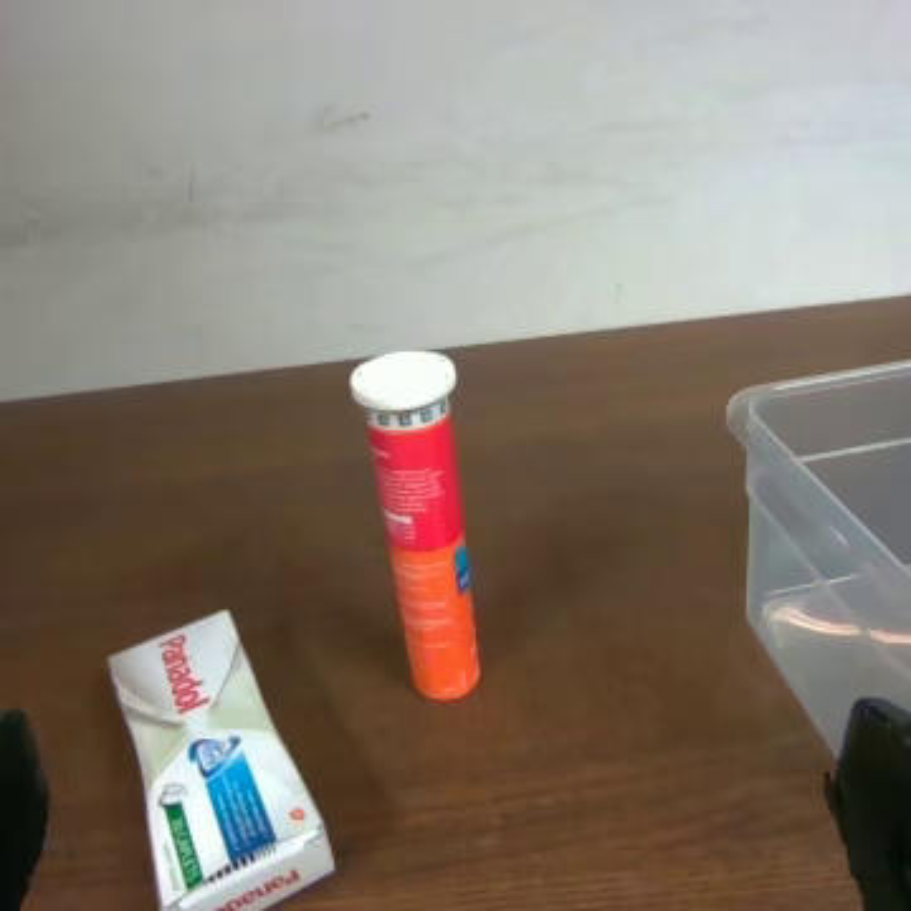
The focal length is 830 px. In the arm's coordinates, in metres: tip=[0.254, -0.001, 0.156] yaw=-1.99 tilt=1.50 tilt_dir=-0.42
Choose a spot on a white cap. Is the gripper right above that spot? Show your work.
White cap: pixel (403, 380)
Spot straight below the gripper: below the image
Error right in the image ≈ -0.017 m
Error up in the image ≈ 0.178 m
Image right, in the arm's axes = (cos(yaw), sin(yaw)) = (cos(-1.99), sin(-1.99)) = (-0.407, -0.913)
Image up, in the arm's axes = (-sin(yaw), cos(yaw)) = (0.913, -0.407)
Move = error right × image right + error up × image up = -0.017 × (-0.407, -0.913) + 0.178 × (0.913, -0.407) = (0.169, -0.057) m
Target = tip + move = (0.254, -0.001) + (0.169, -0.057) = (0.423, -0.058) m
Length of the move = √(0.169² + (-0.057)²) = 0.178 m
Lined up (within 0.02 m)? 0.178 ≥ 0.02, so no
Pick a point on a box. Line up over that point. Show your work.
Box: pixel (234, 821)
Spot straight below the gripper: below the image
Error right in the image ≈ -0.079 m
Error up in the image ≈ 0.095 m
Image right, in the arm's axes = (cos(yaw), sin(yaw)) = (cos(-1.99), sin(-1.99)) = (-0.407, -0.913)
Image up, in the arm's axes = (-sin(yaw), cos(yaw)) = (0.913, -0.407)
Move = error right × image right + error up × image up = -0.079 × (-0.407, -0.913) + 0.095 × (0.913, -0.407) = (0.119, 0.033) m
Target = tip + move = (0.254, -0.001) + (0.119, 0.033) = (0.373, 0.032) m
Length of the move = √(0.119² + 0.033²) = 0.123 m
Lined up before the move (within 0.02 m)? 0.123 ≥ 0.02, so no
